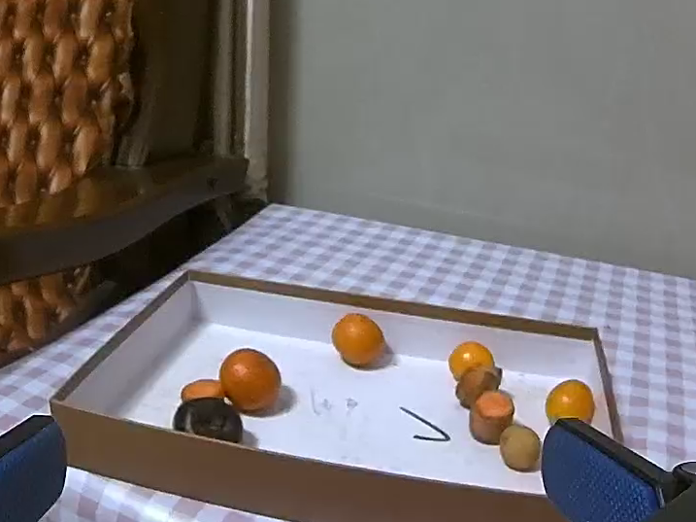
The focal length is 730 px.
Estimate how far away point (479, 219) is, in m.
0.852
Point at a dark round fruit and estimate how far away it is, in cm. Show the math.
Pixel: (207, 416)
Opposite edges: (177, 409), (242, 424)
Apparent span = sqrt((242 - 177)^2 + (424 - 409)^2) = 67 px
Real span ≈ 3.9 cm
Depth = focal length * real span / apparent span = 730 * 3.9 / 67 = 42.5 cm
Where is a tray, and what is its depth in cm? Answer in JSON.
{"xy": [342, 429], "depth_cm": 46.1}
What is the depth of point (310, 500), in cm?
36.8
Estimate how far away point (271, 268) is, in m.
0.720
